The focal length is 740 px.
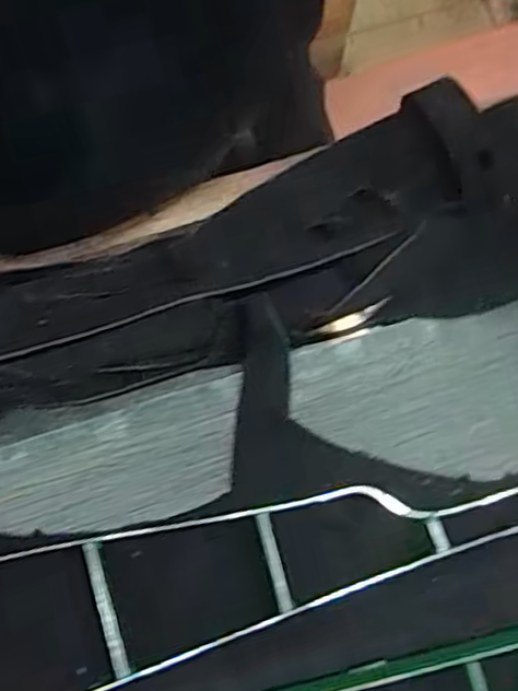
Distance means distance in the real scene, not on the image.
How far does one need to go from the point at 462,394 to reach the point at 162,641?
0.238 meters

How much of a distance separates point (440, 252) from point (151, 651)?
1.009 feet

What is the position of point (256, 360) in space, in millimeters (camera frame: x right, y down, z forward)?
(-2, 10, 472)

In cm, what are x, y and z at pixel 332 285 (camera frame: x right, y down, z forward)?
(4.9, -3.9, 49.3)

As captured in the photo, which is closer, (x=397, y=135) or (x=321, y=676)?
(x=321, y=676)

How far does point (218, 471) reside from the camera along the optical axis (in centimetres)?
45.3

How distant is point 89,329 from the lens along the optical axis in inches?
19.12

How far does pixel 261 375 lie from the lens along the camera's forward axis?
0.470 meters

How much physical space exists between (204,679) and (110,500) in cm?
11.6

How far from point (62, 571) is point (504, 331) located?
32.1 centimetres

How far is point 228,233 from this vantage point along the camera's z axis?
50.6 centimetres

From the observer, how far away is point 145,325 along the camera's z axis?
48.5 cm

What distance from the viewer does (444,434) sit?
0.468 m

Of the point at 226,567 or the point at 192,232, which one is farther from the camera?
the point at 192,232

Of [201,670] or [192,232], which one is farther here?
[192,232]

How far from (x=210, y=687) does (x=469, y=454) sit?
0.682 feet

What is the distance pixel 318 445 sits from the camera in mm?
461

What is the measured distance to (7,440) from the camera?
0.476 m

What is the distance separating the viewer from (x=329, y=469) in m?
0.456

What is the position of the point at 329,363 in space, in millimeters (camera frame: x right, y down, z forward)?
(45, 12, 479)
